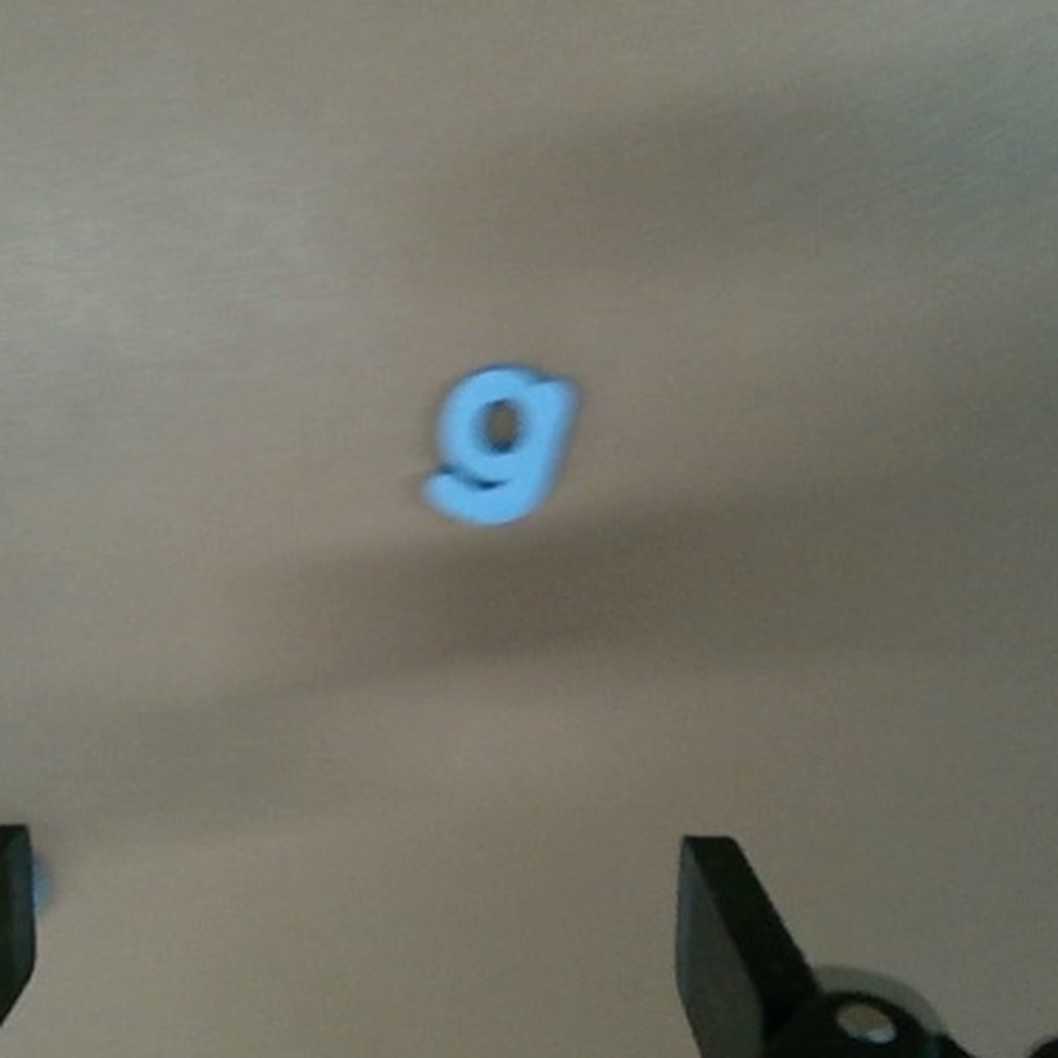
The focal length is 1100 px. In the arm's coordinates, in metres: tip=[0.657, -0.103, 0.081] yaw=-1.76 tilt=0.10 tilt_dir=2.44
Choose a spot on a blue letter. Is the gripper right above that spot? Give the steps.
Blue letter: at (489, 486)
Spot straight below the gripper: (398, 683)
Offset right in the picture ≈ 0.021 m
Offset up in the picture ≈ 0.047 m
Picture right, in the arm's axes = (cos(yaw), sin(yaw)) = (cos(-1.76), sin(-1.76)) = (-0.188, -0.982)
Picture up, in the arm's axes = (-sin(yaw), cos(yaw)) = (0.982, -0.188)
Move = offset right × picture right + offset up × picture up = 0.021 × (-0.188, -0.982) + 0.047 × (0.982, -0.188) = (0.042, -0.029) m
New position = tip + move = (0.657, -0.103) + (0.042, -0.029) = (0.699, -0.132) m
Length of the move = √(0.042² + (-0.029)²) = 0.051 m
Lined up (within 0.02 m)? 0.051 ≥ 0.02, so no
